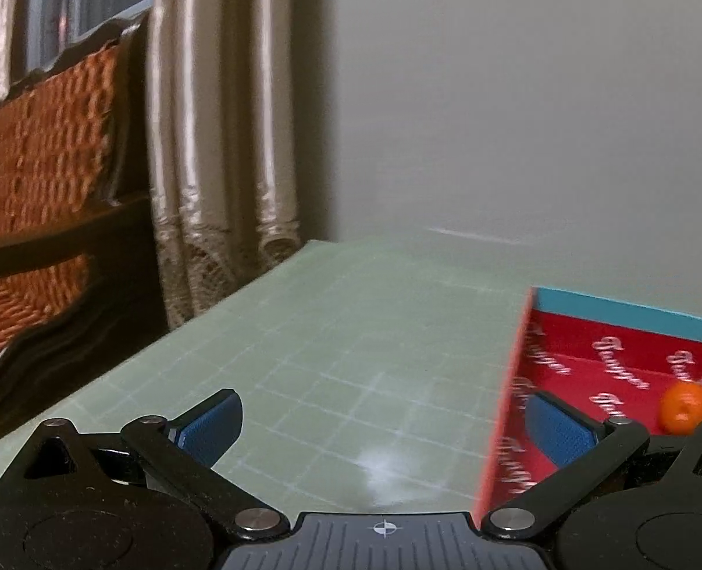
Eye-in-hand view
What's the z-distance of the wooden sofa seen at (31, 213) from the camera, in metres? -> 0.731 m.
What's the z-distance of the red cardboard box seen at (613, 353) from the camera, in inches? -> It's roughly 11.7 in from the lens.
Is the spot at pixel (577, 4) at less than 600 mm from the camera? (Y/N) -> Y
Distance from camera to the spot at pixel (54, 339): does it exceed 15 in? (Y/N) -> Y
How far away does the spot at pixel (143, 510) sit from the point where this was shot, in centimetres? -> The depth is 5.9 cm.
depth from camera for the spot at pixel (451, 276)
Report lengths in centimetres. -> 47.3 cm.
